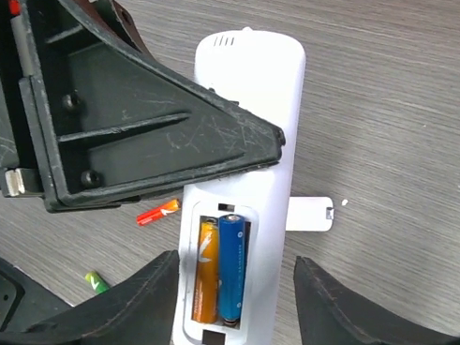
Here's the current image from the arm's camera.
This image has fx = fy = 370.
Physically, the blue battery at (231, 224) is about 4.5 cm in length.
The green battery at (96, 281) and the blue battery at (231, 224) are 23.8 cm apart.
A gripper closing on the blue battery at (231, 224) needs an opening of about 1.0 cm.
Between the green battery at (96, 281) and the blue battery at (231, 224), the one lying at greater depth is the green battery.
